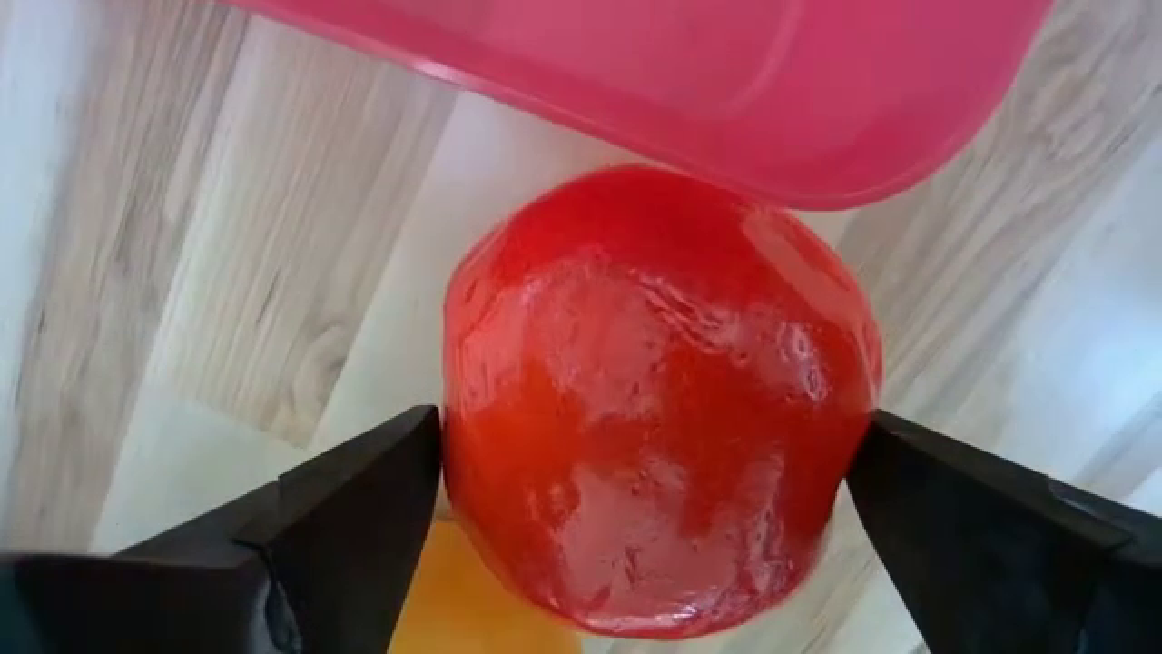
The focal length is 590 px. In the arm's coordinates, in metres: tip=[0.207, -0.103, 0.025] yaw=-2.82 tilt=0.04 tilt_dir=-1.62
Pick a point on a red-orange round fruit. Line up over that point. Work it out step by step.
Red-orange round fruit: pixel (654, 400)
Going straight down, the gripper lands at: (641, 435)
Offset right in the image ≈ -0.001 m
Offset up in the image ≈ 0.017 m
Image right, in the arm's axes = (cos(yaw), sin(yaw)) = (cos(-2.82), sin(-2.82)) = (-0.949, -0.316)
Image up, in the arm's axes = (-sin(yaw), cos(yaw)) = (0.316, -0.949)
Move = offset right · image right + offset up · image up = -0.001 · (-0.949, -0.316) + 0.017 · (0.316, -0.949) = (0.006, -0.016) m
New position = tip + move = (0.207, -0.103) + (0.006, -0.016) = (0.213, -0.119) m
Distance to move = √(0.006² + (-0.016)²) = 0.017 m
Lined up before moving (within 0.02 m)? 0.017 < 0.02, so yes
